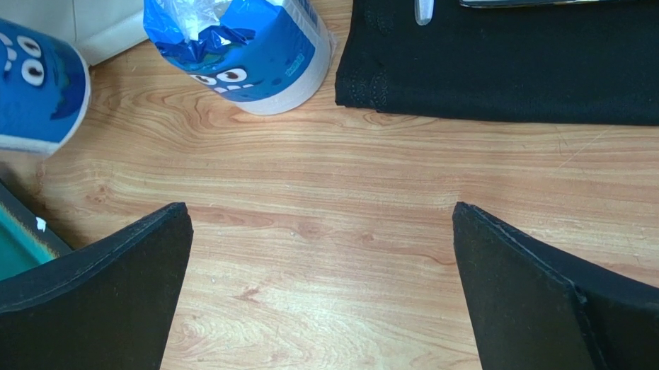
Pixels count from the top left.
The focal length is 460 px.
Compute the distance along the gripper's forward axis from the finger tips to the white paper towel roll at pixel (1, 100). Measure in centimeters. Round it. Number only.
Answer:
18
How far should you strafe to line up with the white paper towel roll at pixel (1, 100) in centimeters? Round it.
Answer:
left 25
